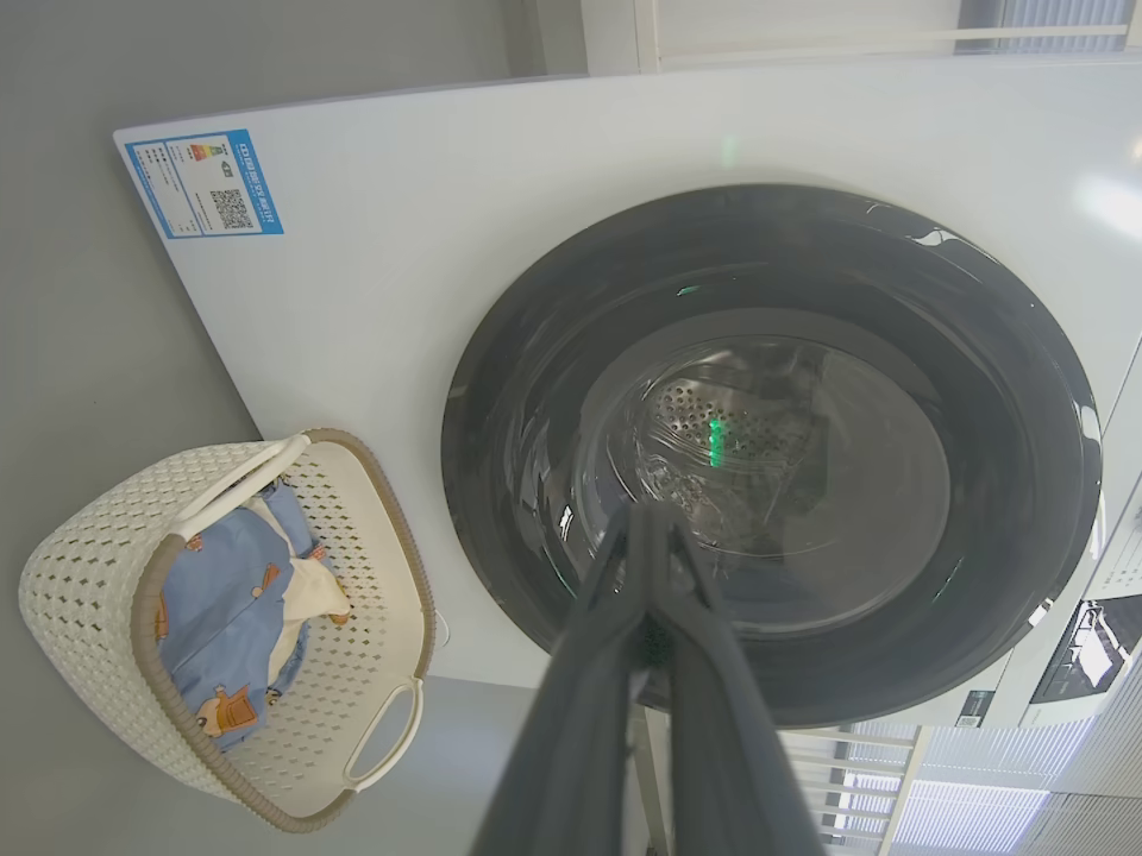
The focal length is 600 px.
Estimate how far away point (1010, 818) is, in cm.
206.1
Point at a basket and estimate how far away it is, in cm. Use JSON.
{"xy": [82, 535], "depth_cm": 36.2}
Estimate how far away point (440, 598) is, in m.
0.603
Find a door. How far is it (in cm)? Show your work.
Position in the image: (522, 394)
Opposite edges: (467, 345), (1086, 546)
Apparent size = sqrt((1086 - 467)^2 + (546 - 345)^2) = 651 px
True size ≈ 43.3 cm
Distance = focal length * true size / apparent size = 600 * 43.3 / 651 = 39.9 cm
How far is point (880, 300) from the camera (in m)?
0.334
